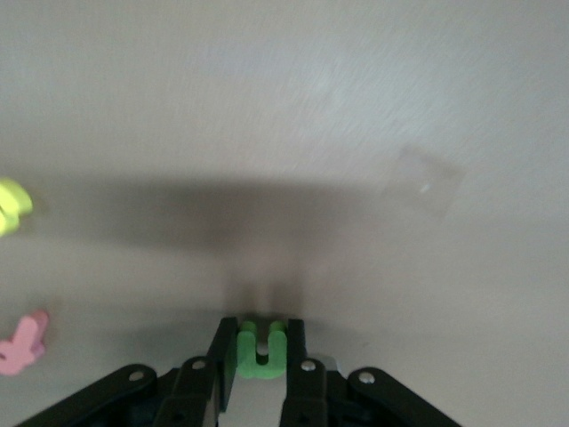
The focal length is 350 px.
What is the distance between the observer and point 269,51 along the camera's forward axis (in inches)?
5.65

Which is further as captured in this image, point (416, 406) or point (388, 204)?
point (388, 204)

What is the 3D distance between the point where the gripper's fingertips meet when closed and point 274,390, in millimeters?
28

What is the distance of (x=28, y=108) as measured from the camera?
0.149 m

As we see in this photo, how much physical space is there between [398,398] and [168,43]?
0.157m

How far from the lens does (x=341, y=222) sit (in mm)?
155

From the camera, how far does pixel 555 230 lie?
0.505ft

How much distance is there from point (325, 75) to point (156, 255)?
0.110m

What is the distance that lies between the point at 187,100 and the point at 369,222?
96 mm

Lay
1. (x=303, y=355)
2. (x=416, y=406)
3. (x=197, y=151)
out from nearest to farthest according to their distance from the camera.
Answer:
(x=416, y=406)
(x=303, y=355)
(x=197, y=151)

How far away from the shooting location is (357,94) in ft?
0.478

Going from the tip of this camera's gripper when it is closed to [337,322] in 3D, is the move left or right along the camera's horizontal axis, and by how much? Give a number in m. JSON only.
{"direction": "right", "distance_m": 0.035}

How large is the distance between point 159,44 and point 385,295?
0.149m

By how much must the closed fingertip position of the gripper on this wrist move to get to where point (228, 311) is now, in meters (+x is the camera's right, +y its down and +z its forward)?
(-0.017, -0.014, -0.001)

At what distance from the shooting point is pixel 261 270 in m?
0.159

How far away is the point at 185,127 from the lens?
0.149 m

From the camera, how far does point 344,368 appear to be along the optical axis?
0.167 metres

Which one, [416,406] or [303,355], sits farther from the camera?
[303,355]

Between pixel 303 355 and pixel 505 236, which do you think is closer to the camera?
pixel 303 355

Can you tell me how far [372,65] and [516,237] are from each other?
10.1cm

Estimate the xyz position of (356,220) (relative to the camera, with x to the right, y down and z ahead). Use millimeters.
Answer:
(31, 2, 155)

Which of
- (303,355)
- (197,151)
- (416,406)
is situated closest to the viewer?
(416,406)

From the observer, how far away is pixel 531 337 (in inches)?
6.40

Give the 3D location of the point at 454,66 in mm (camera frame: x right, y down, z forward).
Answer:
(70, -62, 143)

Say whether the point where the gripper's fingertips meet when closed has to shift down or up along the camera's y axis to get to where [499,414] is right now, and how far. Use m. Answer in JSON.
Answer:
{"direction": "down", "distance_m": 0.039}

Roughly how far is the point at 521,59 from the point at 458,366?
0.463ft

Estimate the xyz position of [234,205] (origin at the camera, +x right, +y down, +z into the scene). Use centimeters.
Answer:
(-2.4, -0.4, 15.5)
